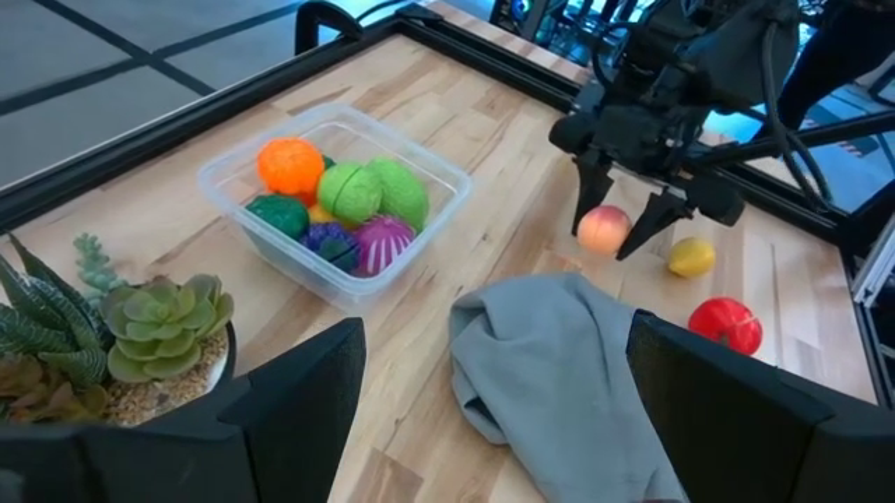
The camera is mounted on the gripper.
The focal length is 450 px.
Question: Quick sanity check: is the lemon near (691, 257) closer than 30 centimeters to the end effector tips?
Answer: No

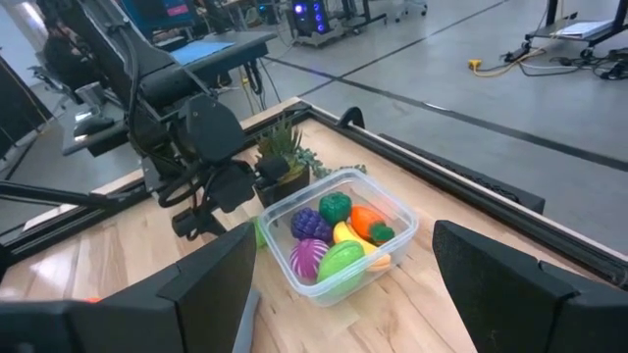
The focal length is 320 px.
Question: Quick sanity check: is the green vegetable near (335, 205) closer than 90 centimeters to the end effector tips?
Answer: Yes

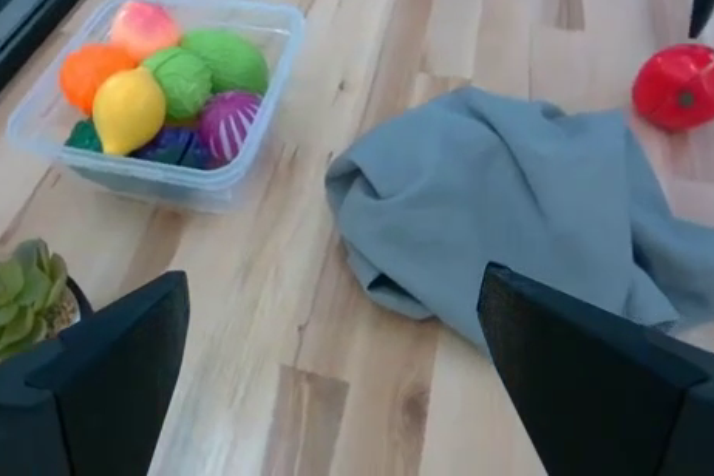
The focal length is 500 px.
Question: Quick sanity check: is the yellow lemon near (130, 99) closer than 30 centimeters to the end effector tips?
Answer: Yes

